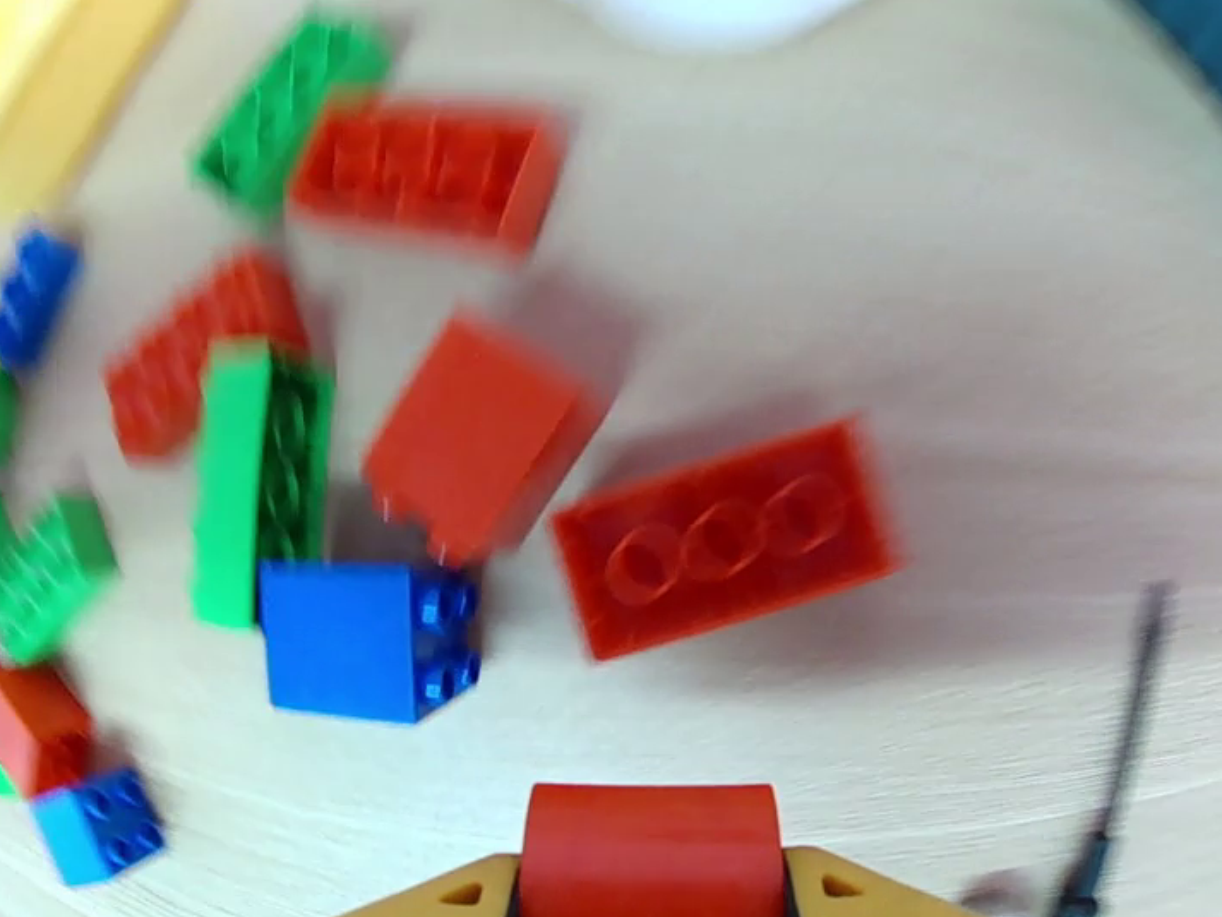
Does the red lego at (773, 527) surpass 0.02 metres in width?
yes
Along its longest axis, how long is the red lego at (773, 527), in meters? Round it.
0.06 metres
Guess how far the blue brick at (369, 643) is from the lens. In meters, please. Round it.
0.14 metres
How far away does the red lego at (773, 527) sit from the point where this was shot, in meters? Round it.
0.14 metres
